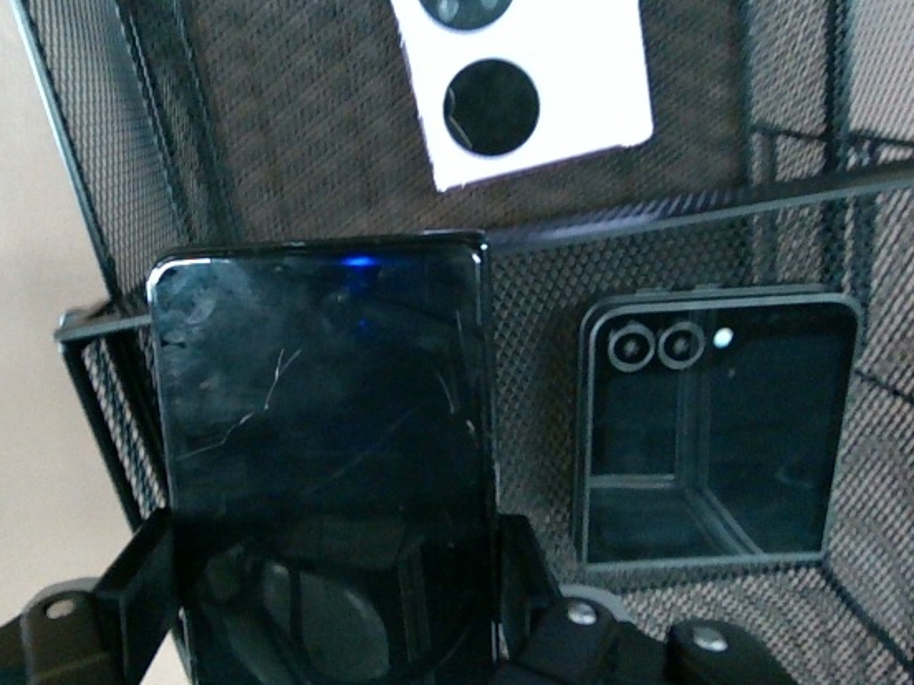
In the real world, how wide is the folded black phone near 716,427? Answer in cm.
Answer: 7.4
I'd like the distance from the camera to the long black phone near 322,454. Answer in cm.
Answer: 13.4
